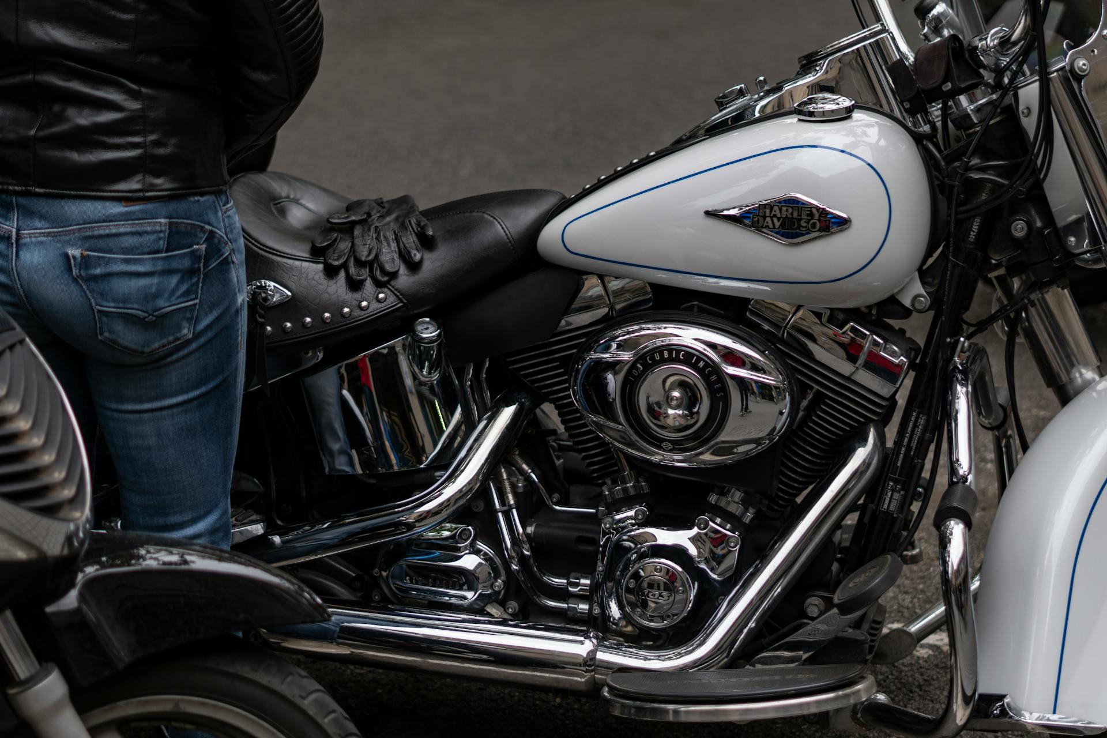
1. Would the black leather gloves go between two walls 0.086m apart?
No.
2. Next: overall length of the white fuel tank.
0.53m.
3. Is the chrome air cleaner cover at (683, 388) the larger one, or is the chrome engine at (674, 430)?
The chrome engine.
